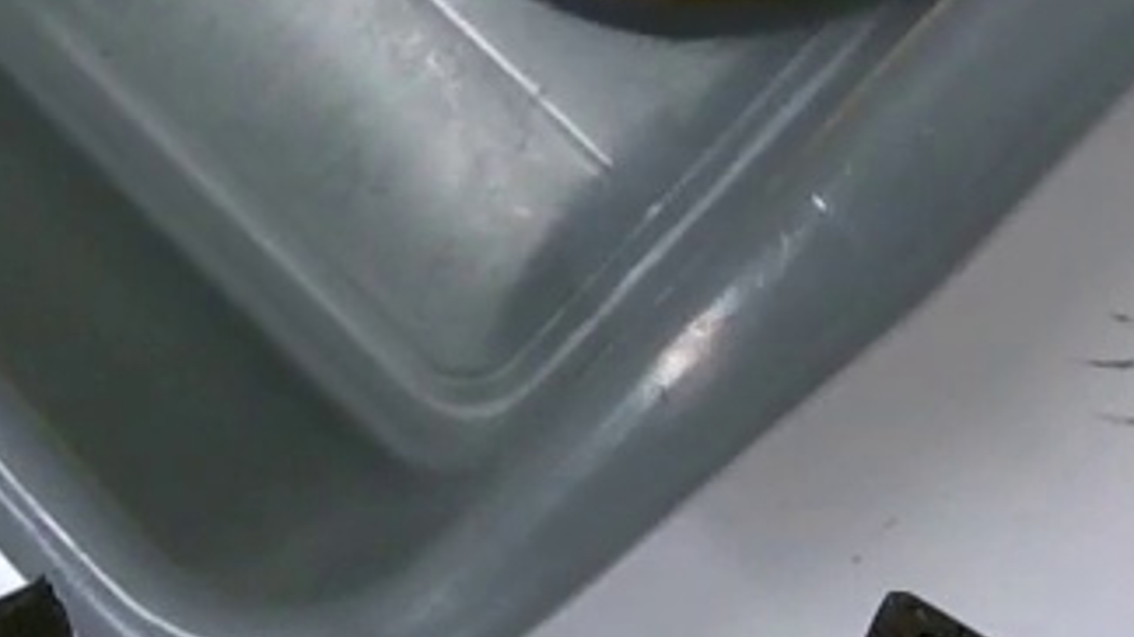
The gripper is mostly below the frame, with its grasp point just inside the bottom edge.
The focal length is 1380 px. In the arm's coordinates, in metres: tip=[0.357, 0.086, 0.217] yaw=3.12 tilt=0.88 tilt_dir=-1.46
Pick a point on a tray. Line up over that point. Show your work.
Tray: pixel (313, 264)
Where the gripper would land: (551, 566)
Error right in the image ~ -0.081 m
Error up in the image ~ 0.065 m
Image right, in the arm's axes = (cos(yaw), sin(yaw)) = (cos(3.12), sin(3.12)) = (-1.000, 0.022)
Image up, in the arm's axes = (-sin(yaw), cos(yaw)) = (-0.022, -1.000)
Move = error right * image right + error up * image up = -0.081 * (-1.000, 0.022) + 0.065 * (-0.022, -1.000) = (0.080, -0.067) m
New position = tip + move = (0.357, 0.086) + (0.080, -0.067) = (0.437, 0.019) m
Length of the move = sqrt(0.080**2 + (-0.067)**2) = 0.104 m
Lined up before moving (within 0.02 m)? 0.104 >= 0.02, so no
